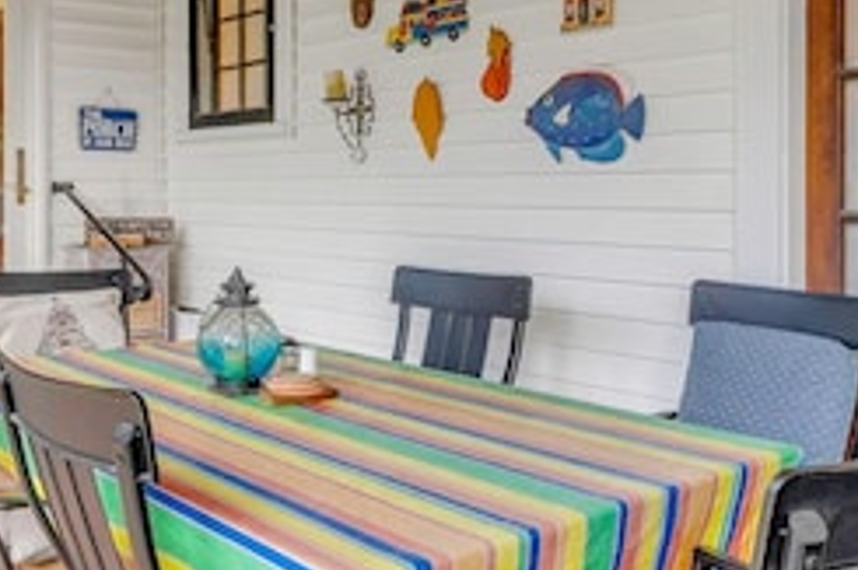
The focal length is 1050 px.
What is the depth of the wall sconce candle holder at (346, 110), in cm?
432.8
